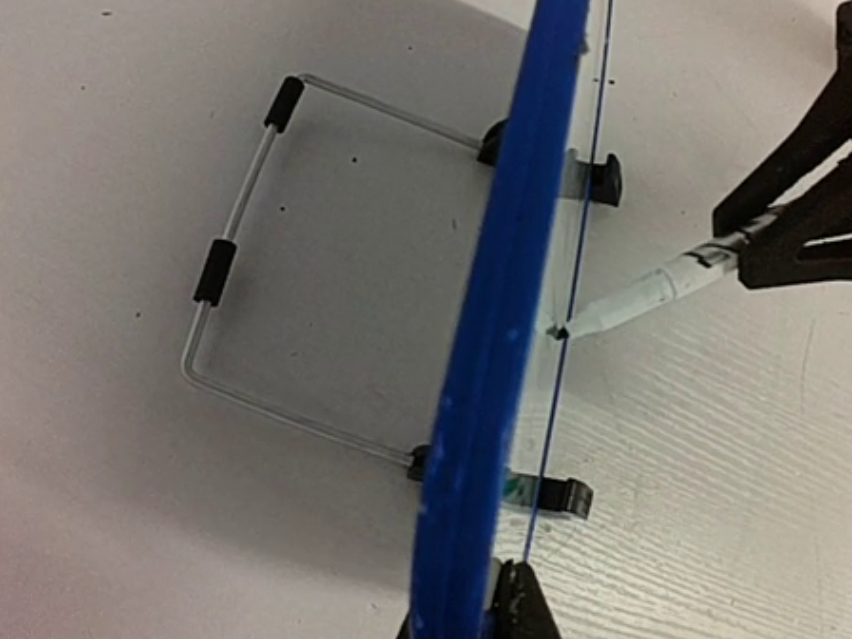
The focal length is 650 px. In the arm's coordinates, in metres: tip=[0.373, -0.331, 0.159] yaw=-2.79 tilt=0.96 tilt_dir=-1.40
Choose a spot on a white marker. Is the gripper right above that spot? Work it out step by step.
White marker: pixel (697, 269)
Spot straight below the gripper: (383, 577)
Offset right in the picture ≈ 0.060 m
Offset up in the picture ≈ 0.074 m
Picture right, in the arm's axes = (cos(yaw), sin(yaw)) = (cos(-2.79), sin(-2.79)) = (-0.939, -0.344)
Picture up, in the arm's axes = (-sin(yaw), cos(yaw)) = (0.344, -0.939)
Move = offset right × picture right + offset up × picture up = 0.060 × (-0.939, -0.344) + 0.074 × (0.344, -0.939) = (-0.031, -0.090) m
Goal = tip + move = (0.373, -0.331) + (-0.031, -0.090) = (0.342, -0.421) m
Length of the move = √((-0.031)² + (-0.090)²) = 0.095 m
Lined up (within 0.02 m)? 0.095 ≥ 0.02, so no
